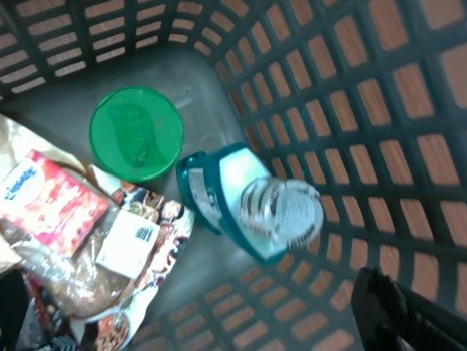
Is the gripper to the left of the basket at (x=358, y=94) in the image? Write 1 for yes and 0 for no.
1
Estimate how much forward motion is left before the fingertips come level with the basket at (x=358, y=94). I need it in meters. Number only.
0.109
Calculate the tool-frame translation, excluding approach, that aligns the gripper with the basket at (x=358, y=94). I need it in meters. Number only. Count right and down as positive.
0.093, -0.031
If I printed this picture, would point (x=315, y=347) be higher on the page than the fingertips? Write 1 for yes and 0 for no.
0
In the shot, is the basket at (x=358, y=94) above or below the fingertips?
above
